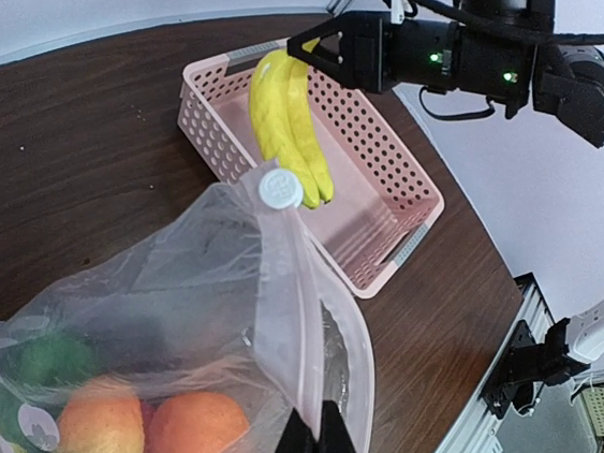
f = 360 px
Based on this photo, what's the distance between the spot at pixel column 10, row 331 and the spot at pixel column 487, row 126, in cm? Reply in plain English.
As the crow flies, the spot at pixel column 10, row 331 to the spot at pixel column 487, row 126 is 75.1 cm.
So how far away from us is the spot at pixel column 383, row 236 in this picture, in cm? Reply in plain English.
The spot at pixel column 383, row 236 is at a depth of 45.0 cm.
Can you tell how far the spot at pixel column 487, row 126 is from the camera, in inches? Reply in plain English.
The distance from the camera to the spot at pixel column 487, row 126 is 23.3 in.
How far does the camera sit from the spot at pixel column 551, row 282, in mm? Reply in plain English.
From the lens, the spot at pixel column 551, row 282 is about 614 mm away.
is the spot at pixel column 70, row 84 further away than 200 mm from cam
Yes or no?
yes
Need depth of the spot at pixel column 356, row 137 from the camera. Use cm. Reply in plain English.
The spot at pixel column 356, row 137 lies at roughly 48.7 cm from the camera.
